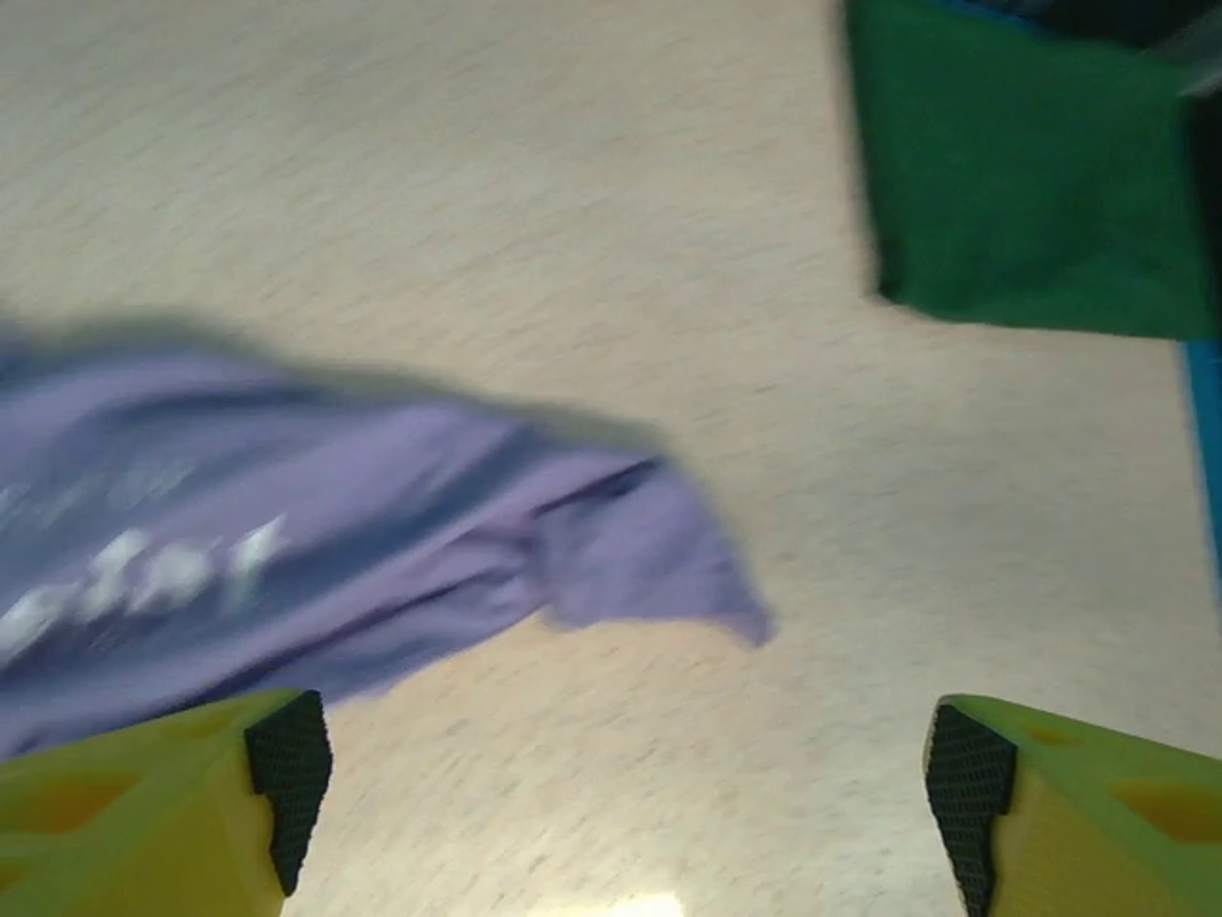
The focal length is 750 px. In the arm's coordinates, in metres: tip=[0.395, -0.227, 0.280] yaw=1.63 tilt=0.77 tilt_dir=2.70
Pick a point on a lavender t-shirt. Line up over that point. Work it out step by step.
Lavender t-shirt: at (384, 537)
Spot straight below the gripper: (380, 633)
Error right in the picture ~ -0.001 m
Error up in the picture ~ 0.040 m
Picture right, in the arm's axes = (cos(yaw), sin(yaw)) = (cos(1.63), sin(1.63)) = (-0.059, 0.998)
Picture up, in the arm's axes = (-sin(yaw), cos(yaw)) = (-0.998, -0.059)
Move = error right * picture right + error up * picture up = -0.001 * (-0.059, 0.998) + 0.040 * (-0.998, -0.059) = (-0.040, -0.003) m
Target = tip + move = (0.395, -0.227) + (-0.040, -0.003) = (0.355, -0.230) m
Length of the move = sqrt((-0.040)**2 + (-0.003)**2) = 0.040 m
Lined up before moving (within 0.02 m)? 0.040 >= 0.02, so no
